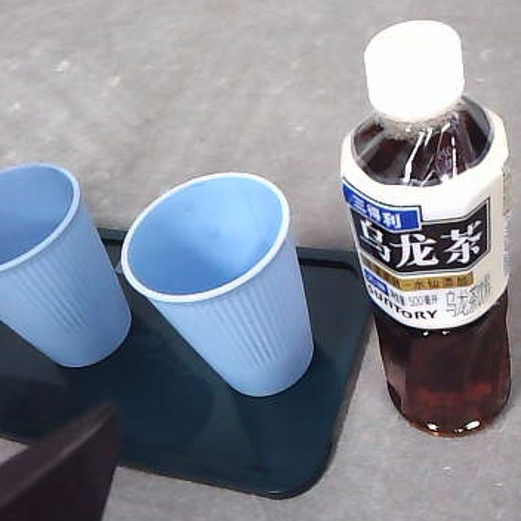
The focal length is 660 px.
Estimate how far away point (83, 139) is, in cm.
58.7
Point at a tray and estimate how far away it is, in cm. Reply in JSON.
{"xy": [191, 428], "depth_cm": 37.2}
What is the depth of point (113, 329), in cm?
40.9
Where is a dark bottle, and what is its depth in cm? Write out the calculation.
Position in the image: (425, 160)
Edge pixels: (353, 229), (504, 227)
Size in pixels = √((504 − 353)² + (229 − 227)²) = 151 px
Actual size ≈ 5.5 cm
Distance from the camera = focal length × actual size ÷ size in pixels = 660 × 5.5 ÷ 151 = 24.0 cm
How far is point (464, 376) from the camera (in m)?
0.304
